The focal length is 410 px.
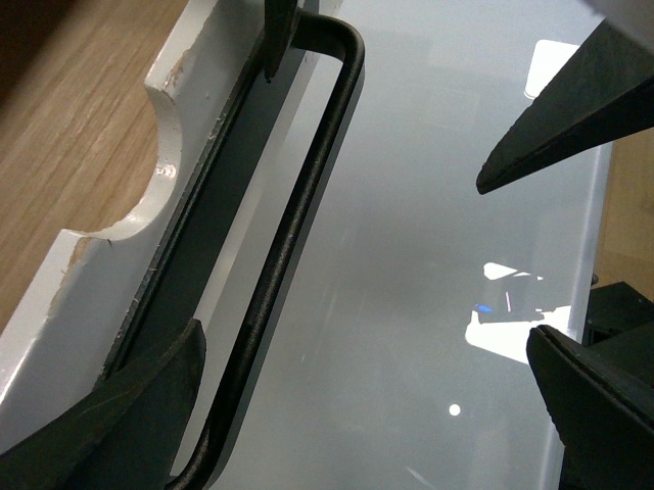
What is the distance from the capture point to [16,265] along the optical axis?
0.17 meters

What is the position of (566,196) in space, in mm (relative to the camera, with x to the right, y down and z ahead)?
(174, -40, 294)

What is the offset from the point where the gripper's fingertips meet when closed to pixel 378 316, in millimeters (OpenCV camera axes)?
(27, 24, 178)

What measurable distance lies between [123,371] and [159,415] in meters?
0.01

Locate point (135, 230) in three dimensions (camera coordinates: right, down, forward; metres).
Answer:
(-0.049, -0.005, 0.104)

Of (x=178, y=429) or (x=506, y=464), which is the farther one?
(x=506, y=464)

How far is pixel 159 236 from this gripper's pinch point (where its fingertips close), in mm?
62

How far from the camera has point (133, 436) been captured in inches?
2.81

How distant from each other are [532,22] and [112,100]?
34.8cm

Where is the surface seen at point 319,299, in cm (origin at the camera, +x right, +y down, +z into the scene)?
(-0.5, 3.4, 28.8)

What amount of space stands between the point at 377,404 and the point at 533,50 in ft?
1.03

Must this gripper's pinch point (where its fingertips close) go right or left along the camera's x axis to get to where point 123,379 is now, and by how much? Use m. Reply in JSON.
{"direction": "left", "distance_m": 0.047}

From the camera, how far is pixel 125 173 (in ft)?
0.59

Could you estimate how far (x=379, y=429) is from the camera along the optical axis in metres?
0.26

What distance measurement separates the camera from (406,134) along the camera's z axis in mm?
328

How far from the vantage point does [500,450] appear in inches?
9.55

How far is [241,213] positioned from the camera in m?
0.14

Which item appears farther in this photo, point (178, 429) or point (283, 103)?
point (283, 103)

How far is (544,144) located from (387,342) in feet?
0.61

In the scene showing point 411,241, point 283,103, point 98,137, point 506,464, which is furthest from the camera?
point 411,241

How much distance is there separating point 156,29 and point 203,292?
0.15 metres

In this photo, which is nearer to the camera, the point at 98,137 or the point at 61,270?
the point at 61,270

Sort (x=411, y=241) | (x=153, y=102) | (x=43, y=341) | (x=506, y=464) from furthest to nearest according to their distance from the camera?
(x=411, y=241) > (x=506, y=464) > (x=153, y=102) > (x=43, y=341)

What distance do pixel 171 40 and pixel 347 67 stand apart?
60 millimetres

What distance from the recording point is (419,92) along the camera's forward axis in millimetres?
341

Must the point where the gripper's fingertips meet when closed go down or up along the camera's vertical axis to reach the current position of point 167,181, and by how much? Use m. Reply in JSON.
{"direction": "up", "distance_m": 0.041}

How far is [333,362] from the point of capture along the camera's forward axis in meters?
0.27
